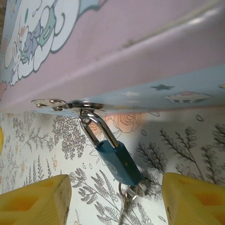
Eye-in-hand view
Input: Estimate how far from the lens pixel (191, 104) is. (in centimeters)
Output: 8.5
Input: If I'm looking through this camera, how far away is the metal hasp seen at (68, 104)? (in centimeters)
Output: 8.8
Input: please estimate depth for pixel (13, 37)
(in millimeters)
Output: 107
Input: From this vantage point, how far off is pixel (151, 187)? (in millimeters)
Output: 111
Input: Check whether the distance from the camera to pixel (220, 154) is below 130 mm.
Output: Yep
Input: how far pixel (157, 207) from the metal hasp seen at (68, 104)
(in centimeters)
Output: 7.7
